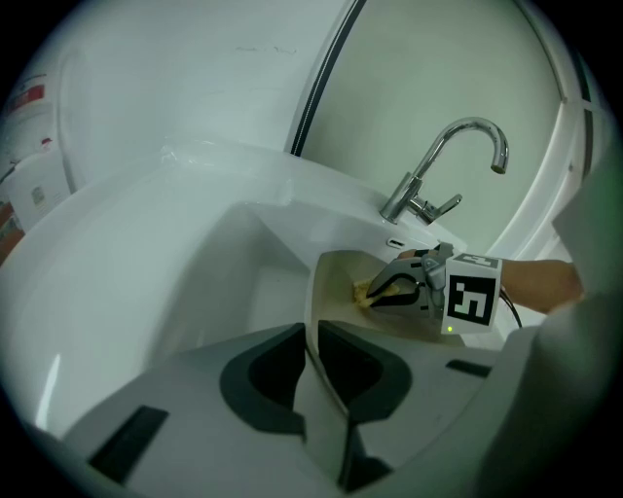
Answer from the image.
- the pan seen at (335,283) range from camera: 9.1 inches.
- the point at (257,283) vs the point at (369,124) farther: The point at (369,124).
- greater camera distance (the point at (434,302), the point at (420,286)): The point at (420,286).
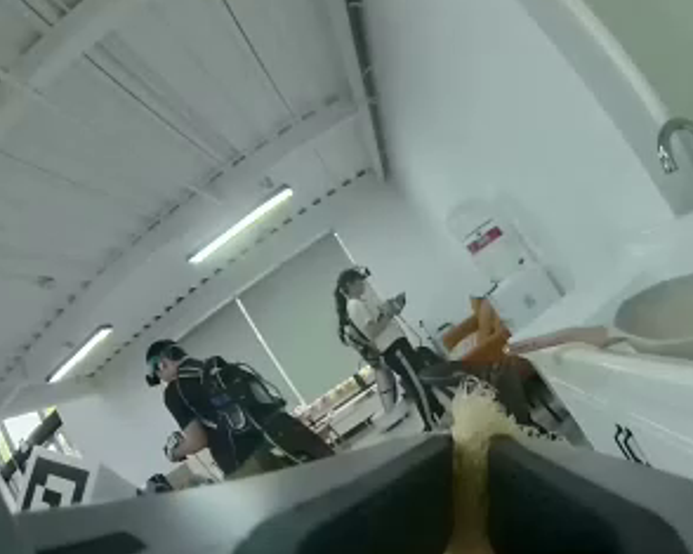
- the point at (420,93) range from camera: 72.5 inches.
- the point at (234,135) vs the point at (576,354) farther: The point at (234,135).
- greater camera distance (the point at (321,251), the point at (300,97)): The point at (321,251).
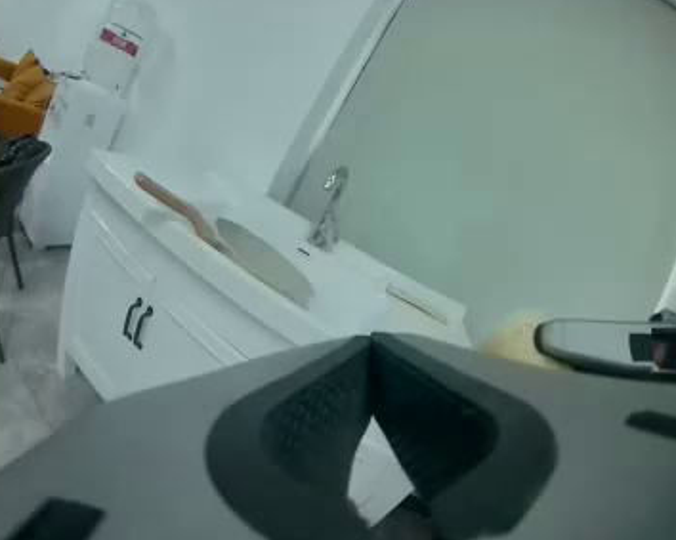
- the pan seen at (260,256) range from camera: 33.9 inches.
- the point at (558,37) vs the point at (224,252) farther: The point at (558,37).
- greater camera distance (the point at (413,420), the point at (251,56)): The point at (251,56).
